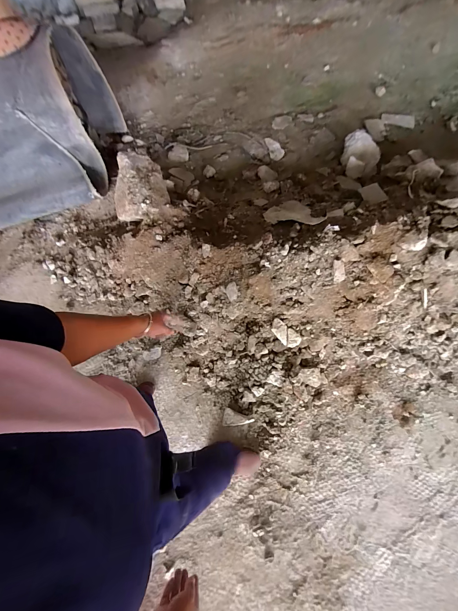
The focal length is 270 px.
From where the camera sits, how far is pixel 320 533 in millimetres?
1095

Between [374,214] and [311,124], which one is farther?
[311,124]

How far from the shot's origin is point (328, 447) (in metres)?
1.195

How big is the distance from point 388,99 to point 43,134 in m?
2.347

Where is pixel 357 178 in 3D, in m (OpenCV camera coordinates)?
(0.808, -0.794, 1.676)

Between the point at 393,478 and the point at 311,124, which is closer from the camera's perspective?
the point at 393,478

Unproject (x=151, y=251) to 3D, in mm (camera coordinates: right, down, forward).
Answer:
(-399, -278, 1394)

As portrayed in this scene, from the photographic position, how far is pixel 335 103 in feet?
7.080

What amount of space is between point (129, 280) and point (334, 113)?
75.02 inches

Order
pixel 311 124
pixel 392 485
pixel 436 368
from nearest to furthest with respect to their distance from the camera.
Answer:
pixel 392 485, pixel 436 368, pixel 311 124

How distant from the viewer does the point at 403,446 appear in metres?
1.188

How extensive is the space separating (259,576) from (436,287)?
1.408 metres

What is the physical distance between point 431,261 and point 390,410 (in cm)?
69.4

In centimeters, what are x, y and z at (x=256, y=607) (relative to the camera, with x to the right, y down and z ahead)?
(11.0, 117.2, 103.1)

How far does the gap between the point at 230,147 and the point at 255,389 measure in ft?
5.252

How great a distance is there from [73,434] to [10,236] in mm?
2028

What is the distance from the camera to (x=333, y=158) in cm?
179.9

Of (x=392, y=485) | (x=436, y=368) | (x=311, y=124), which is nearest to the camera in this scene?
(x=392, y=485)

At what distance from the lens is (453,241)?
1182mm

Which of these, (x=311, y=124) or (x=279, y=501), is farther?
(x=311, y=124)

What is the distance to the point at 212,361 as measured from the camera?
1.329 metres

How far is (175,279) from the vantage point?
1.388 meters

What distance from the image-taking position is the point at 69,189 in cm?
164.4
